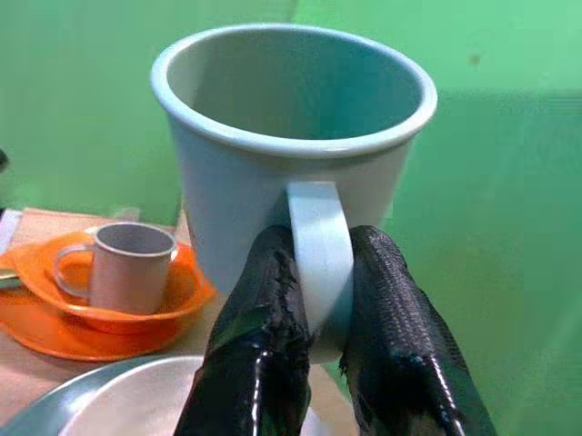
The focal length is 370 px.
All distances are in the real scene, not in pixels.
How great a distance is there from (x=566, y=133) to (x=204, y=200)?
0.239 meters

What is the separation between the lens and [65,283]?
0.350m

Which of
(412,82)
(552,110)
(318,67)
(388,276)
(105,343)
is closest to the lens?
(388,276)

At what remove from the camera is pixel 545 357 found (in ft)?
0.724

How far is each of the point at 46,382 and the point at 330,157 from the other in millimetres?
323

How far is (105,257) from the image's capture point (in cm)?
33.8

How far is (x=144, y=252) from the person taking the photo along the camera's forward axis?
39.7 cm

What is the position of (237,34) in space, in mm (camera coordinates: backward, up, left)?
(-124, 61, 18)

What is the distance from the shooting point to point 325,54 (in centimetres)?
13.5

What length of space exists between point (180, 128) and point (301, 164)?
32 millimetres

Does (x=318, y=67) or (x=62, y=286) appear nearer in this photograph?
(x=318, y=67)

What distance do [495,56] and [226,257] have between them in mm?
270

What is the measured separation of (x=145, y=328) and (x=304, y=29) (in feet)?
1.002

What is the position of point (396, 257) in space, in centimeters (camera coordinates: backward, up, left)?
(-7.4, -0.9, -2.2)

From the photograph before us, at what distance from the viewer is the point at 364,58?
12.8 cm

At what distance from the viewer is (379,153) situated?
0.269 feet

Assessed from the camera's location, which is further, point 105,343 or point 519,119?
point 105,343

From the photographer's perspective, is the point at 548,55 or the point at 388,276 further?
the point at 548,55

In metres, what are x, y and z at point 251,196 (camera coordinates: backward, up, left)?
(-0.091, 0.004, 0.009)

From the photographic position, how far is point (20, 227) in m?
0.502

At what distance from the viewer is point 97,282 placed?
0.345 meters

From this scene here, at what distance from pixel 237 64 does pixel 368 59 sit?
0.152 ft

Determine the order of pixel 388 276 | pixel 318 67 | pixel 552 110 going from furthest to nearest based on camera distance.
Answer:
pixel 552 110 > pixel 318 67 > pixel 388 276
